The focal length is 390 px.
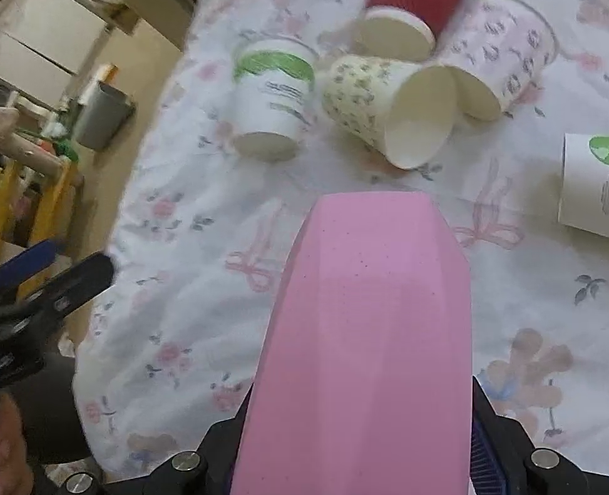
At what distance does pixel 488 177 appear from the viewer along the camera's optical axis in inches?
8.86

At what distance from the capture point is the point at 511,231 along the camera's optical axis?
209 millimetres

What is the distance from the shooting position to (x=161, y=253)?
0.332 m

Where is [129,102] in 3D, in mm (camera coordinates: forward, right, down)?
(1457, -764, -626)

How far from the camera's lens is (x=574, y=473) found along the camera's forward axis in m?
0.055

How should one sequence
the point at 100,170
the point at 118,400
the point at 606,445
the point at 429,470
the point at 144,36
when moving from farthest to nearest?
the point at 144,36, the point at 100,170, the point at 118,400, the point at 606,445, the point at 429,470

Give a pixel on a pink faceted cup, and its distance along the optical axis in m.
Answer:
(368, 367), 0.077 m

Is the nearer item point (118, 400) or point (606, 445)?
point (606, 445)

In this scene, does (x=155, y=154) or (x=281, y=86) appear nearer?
(x=281, y=86)

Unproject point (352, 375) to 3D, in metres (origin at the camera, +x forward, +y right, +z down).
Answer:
(0.077, 0.010, 0.027)

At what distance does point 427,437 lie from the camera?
7.0 cm

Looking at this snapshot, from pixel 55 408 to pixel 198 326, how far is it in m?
0.217

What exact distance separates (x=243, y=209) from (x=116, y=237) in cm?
15.1

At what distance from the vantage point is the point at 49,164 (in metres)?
1.329

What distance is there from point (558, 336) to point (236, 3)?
19.15 inches

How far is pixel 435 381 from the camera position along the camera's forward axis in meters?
0.077

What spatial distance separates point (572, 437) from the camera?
153mm

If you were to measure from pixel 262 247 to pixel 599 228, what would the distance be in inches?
8.90
